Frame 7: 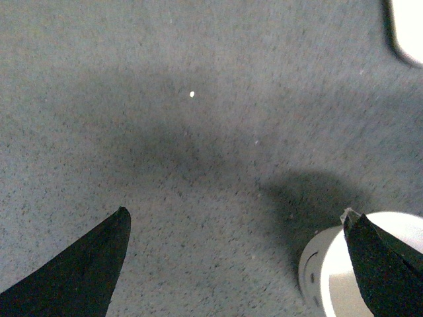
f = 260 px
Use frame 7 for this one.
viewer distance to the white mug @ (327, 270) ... 6.1 inches
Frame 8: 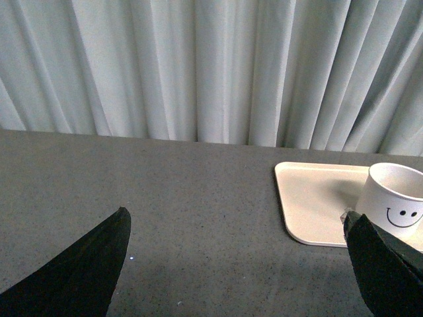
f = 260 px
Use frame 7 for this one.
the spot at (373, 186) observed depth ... 9.8 inches
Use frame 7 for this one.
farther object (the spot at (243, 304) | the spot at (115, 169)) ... The spot at (115, 169)
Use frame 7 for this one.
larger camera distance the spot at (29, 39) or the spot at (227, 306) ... The spot at (29, 39)
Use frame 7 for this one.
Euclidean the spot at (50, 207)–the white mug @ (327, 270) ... 10.5 inches
